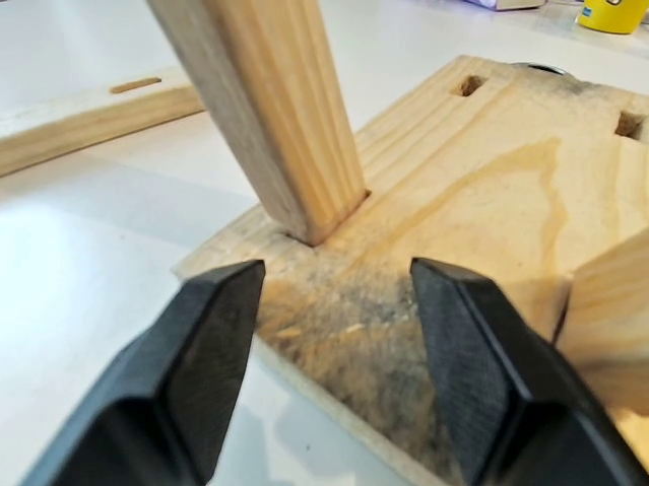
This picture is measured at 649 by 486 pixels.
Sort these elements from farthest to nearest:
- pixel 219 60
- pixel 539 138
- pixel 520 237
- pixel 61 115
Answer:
pixel 61 115
pixel 539 138
pixel 520 237
pixel 219 60

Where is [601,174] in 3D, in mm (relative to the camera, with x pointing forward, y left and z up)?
(129, -116, 29)

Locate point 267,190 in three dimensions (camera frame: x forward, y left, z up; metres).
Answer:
(0.108, 0.020, 0.018)

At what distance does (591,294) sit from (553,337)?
15mm

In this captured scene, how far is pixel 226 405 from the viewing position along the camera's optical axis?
0.071m

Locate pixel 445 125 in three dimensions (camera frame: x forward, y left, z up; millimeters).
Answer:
(161, -62, 60)

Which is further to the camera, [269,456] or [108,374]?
[269,456]

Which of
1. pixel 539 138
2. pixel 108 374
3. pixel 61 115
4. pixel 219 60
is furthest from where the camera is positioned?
pixel 61 115

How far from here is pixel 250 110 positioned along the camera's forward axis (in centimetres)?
8.3

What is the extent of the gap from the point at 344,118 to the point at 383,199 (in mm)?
35

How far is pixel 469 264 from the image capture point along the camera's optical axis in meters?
0.104

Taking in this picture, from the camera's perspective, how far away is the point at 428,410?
79mm

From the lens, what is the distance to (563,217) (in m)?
0.115

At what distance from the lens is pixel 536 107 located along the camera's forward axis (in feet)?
0.549

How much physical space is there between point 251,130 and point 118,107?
0.596 ft

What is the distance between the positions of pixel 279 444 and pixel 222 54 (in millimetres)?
112

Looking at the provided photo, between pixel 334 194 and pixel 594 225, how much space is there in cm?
9.6

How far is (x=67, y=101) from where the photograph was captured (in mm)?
214

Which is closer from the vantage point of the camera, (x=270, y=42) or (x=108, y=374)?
(x=108, y=374)

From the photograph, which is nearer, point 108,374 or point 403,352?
point 108,374

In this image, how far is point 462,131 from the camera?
0.156 meters

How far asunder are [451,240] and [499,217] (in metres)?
0.023

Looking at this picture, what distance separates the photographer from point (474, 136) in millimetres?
153
